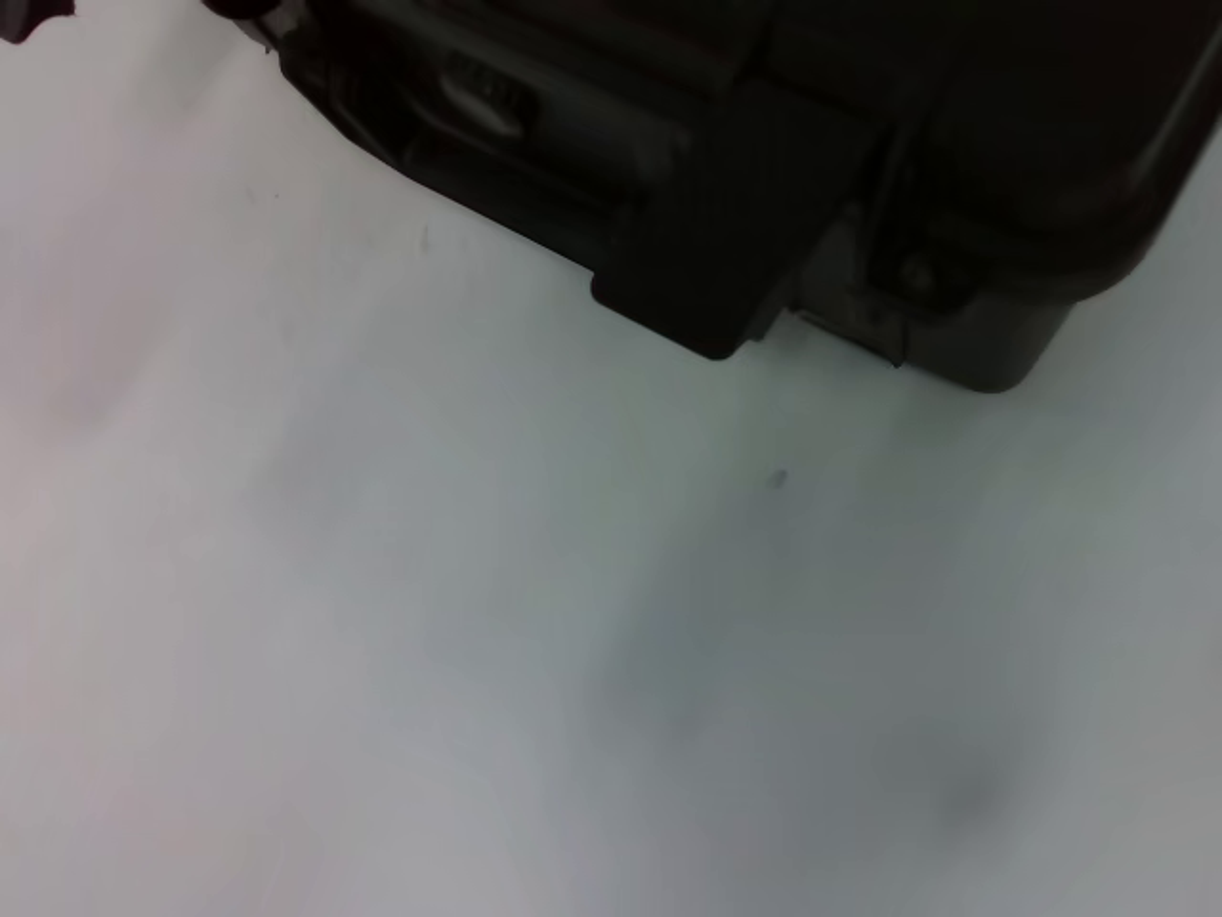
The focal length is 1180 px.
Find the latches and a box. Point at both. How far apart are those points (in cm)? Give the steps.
Latches: at (699, 268), depth ≈ 17.5 cm
Box: at (957, 211), depth ≈ 19.2 cm
Offset in the image plane ≈ 4.4 cm
Depth offset = 19.2 − 17.5 = 1.7 cm
Distance = √(offset in the image plane² + depth offset²) = √(4.4² + 1.7²) = 4.7 cm
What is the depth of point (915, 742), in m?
0.278
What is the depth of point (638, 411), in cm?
29.4
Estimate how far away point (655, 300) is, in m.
0.173
